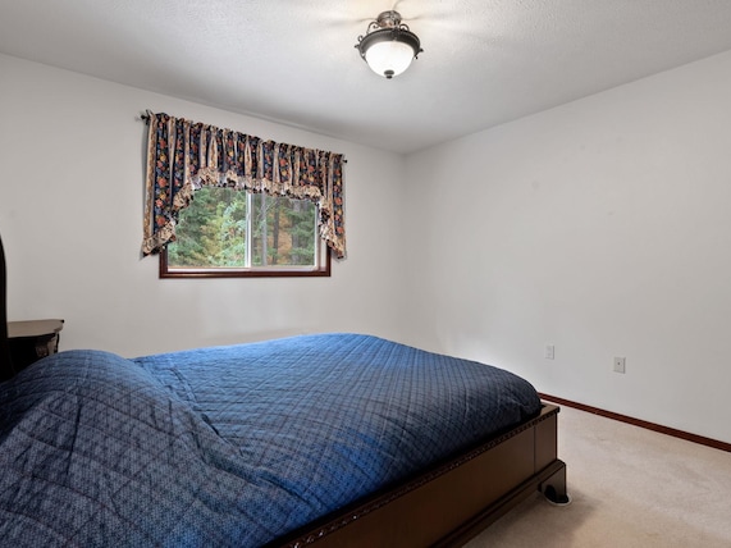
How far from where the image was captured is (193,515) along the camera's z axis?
30.8 inches

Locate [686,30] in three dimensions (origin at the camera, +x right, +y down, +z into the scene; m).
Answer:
(1.77, -1.34, 2.12)

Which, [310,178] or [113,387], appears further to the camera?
[310,178]

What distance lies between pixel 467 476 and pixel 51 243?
2.82 meters

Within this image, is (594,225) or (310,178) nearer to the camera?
(594,225)

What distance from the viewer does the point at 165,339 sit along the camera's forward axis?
287 centimetres

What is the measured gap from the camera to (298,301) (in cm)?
356

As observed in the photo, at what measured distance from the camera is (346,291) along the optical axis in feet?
12.8

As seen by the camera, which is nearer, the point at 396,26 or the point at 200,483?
the point at 200,483

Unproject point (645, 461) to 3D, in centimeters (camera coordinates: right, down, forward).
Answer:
(156, 105, 214)

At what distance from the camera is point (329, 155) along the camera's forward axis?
3692 mm

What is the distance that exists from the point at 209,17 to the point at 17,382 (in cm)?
189

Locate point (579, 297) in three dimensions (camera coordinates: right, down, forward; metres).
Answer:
(1.66, 0.18, 2.98)

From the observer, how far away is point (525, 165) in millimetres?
3316

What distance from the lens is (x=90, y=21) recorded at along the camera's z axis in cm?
200

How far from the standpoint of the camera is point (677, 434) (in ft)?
8.11

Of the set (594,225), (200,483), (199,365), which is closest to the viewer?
(200,483)

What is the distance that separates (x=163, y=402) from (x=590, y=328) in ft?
9.66

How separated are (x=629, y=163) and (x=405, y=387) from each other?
2.45 m

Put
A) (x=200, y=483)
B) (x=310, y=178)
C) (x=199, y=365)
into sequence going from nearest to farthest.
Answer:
(x=200, y=483) < (x=199, y=365) < (x=310, y=178)

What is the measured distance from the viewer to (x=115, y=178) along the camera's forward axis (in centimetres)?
267

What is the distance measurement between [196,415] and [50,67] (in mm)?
2694

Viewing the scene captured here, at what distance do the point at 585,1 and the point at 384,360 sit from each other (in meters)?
2.04
